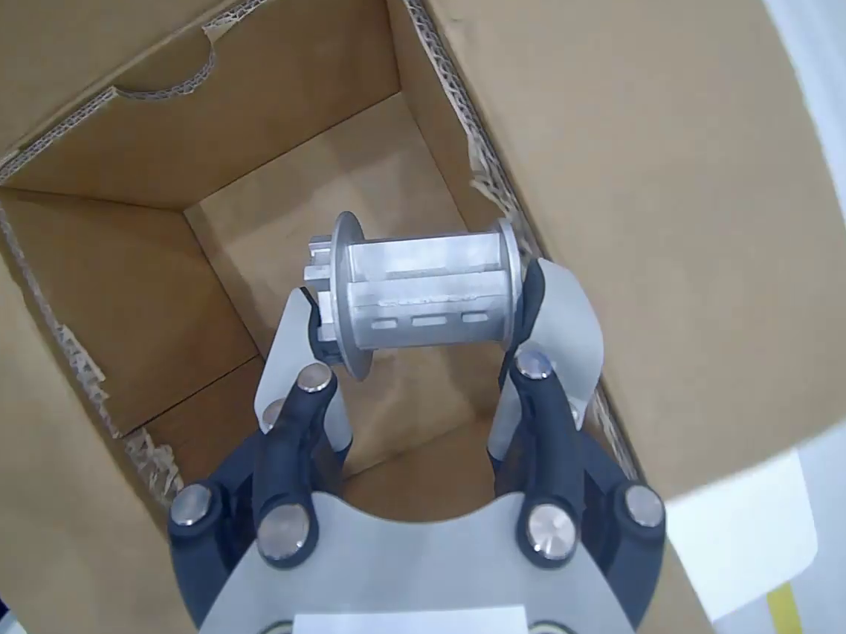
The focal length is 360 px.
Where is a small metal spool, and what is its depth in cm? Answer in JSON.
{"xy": [423, 303], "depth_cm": 10.5}
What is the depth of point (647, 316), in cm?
16.0
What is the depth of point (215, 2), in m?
0.157
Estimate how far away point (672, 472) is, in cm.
17.0
